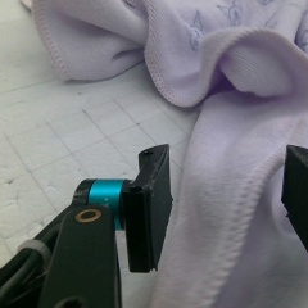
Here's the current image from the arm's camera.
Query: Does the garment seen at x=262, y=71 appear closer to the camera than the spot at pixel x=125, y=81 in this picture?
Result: yes
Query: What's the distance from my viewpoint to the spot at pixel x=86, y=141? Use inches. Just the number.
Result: 5.9
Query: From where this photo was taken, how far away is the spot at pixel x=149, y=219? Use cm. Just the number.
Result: 7.4
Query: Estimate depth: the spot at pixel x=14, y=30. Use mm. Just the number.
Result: 207
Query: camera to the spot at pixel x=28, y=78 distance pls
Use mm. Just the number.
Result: 176
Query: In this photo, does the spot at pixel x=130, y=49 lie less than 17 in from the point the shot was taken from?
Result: yes
